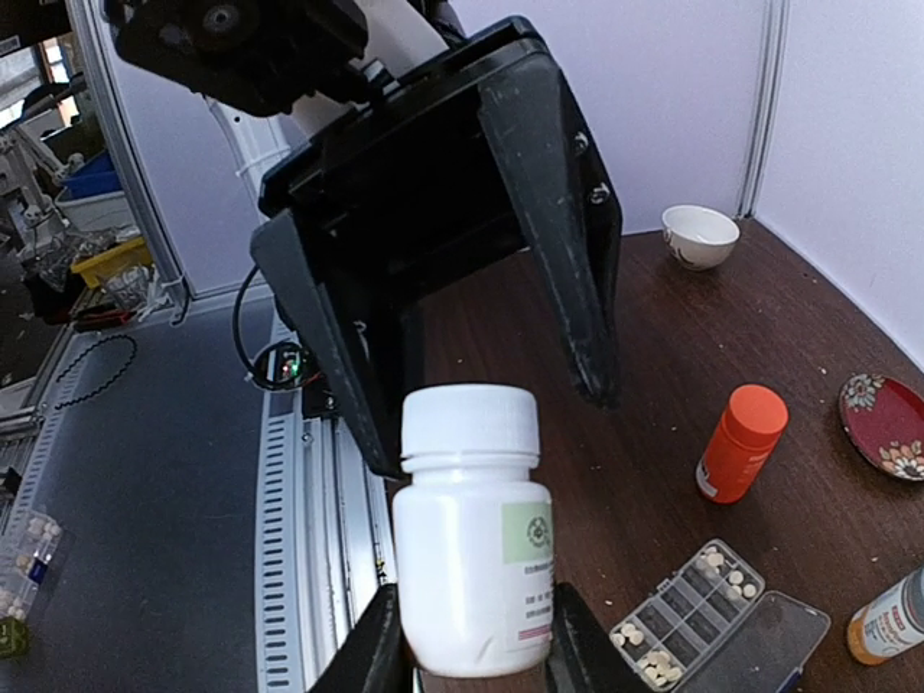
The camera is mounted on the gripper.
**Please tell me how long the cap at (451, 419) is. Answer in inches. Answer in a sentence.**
Physically, the cap at (451, 419) is about 0.9 inches in length.

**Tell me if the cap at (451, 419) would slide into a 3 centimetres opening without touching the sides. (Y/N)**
Y

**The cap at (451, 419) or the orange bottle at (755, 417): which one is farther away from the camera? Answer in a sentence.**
Between the cap at (451, 419) and the orange bottle at (755, 417), the one lying at greater depth is the orange bottle.

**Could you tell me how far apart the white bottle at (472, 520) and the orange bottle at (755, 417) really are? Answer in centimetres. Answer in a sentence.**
The segment joining the white bottle at (472, 520) and the orange bottle at (755, 417) has a length of 34.2 centimetres.

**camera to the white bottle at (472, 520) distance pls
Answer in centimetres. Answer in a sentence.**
Relative to the camera, the white bottle at (472, 520) sits at a depth of 7.2 centimetres.

